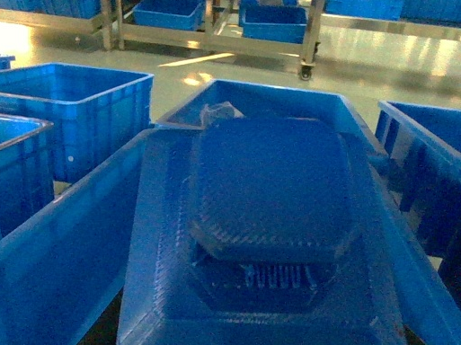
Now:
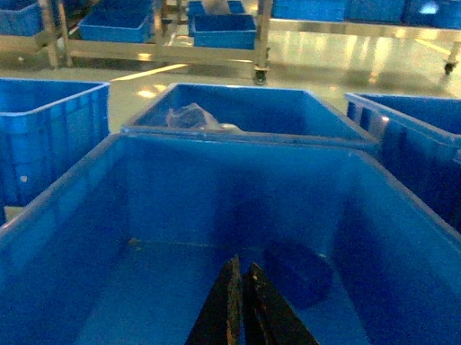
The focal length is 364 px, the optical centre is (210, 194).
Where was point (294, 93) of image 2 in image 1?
[327, 98]
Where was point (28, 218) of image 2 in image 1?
[69, 199]
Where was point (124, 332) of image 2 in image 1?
hidden
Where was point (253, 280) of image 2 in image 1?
on the gripper
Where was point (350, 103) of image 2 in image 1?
[382, 112]
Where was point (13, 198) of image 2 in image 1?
[61, 174]
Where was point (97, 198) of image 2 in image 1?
[128, 184]
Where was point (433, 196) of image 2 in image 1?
[439, 212]
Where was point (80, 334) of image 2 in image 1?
[104, 295]
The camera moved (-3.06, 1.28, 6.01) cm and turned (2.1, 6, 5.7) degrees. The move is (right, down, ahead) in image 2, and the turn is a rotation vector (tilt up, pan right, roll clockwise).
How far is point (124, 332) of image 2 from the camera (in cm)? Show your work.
Match in image 1: hidden, so can't triangulate
Estimated depth ≈ 37.4 cm
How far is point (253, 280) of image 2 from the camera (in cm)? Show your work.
Match in image 1: it moves with the camera, so can't triangulate
Estimated depth ≈ 9.0 cm
